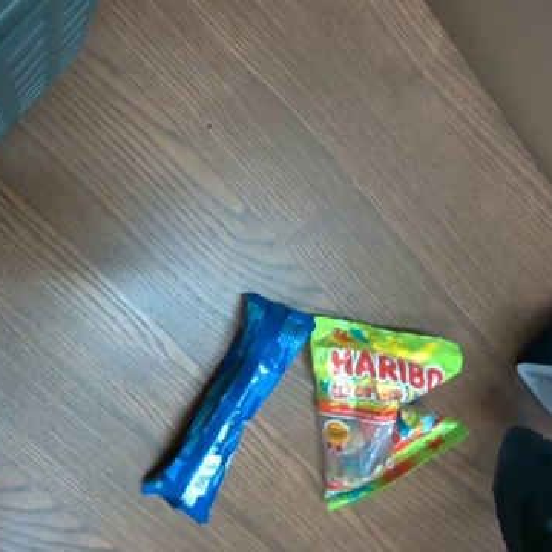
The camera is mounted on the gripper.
Seen from the wrist camera, the blue packet at (276, 328) is offset from the fingertips by 4 cm to the right.
Measured along the approach axis, the fingertips are short of the blue packet at (276, 328) by 26 cm.
